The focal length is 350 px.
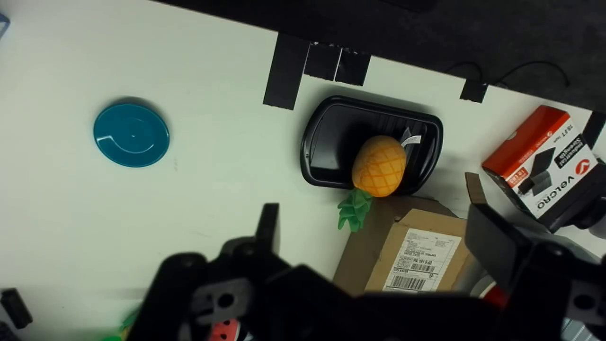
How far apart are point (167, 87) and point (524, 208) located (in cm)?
69.4

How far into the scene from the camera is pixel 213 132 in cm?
53.6

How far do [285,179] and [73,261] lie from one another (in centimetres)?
36.9

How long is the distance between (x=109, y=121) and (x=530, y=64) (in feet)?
5.55

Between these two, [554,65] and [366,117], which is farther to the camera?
[554,65]

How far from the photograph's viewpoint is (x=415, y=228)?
56.7 cm

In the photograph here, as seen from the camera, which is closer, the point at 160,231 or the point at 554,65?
the point at 160,231

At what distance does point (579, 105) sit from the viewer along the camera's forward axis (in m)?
1.69

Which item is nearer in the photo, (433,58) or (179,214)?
(179,214)

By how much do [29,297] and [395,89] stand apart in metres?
0.69

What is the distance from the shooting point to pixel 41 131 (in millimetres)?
477

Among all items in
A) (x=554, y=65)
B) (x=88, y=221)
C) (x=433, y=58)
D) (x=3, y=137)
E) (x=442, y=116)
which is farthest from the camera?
(x=554, y=65)

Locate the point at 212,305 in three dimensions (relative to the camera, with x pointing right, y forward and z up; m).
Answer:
(-0.030, 0.112, -0.043)

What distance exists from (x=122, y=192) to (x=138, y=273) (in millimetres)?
157

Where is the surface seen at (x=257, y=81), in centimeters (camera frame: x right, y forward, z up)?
(-7.1, 52.1, 13.6)

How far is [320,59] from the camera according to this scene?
20.89 inches

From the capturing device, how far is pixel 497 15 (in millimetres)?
1400

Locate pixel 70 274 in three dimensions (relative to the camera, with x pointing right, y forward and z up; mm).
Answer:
(-385, 571, -169)

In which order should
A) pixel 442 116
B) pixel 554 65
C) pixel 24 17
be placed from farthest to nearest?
pixel 554 65 > pixel 442 116 > pixel 24 17

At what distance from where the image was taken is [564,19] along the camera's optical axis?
4.851 ft

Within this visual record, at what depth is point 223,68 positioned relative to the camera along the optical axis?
1.646 ft

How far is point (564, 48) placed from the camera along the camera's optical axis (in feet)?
5.04

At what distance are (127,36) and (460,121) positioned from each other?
55.4 cm
